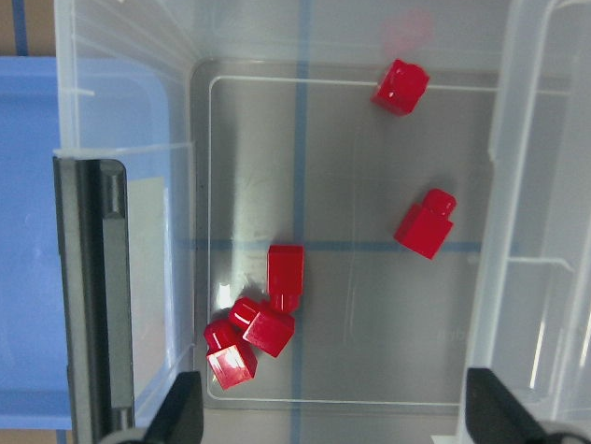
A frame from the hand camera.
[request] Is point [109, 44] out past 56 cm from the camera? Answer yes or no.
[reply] no
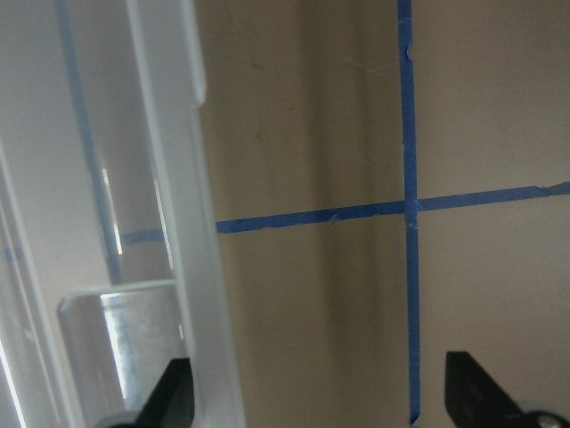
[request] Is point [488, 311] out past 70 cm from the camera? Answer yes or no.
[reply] no
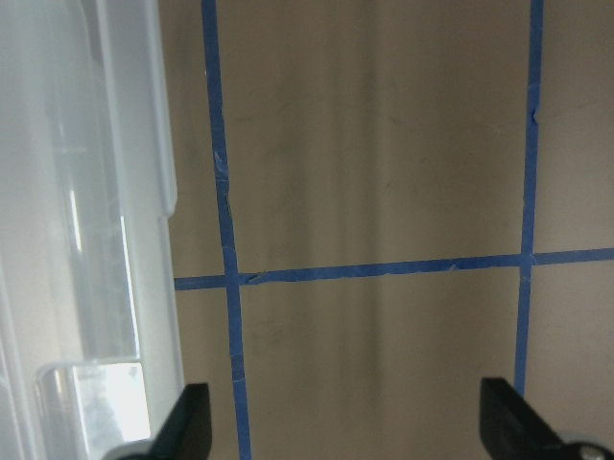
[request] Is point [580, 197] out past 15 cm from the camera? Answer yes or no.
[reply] yes
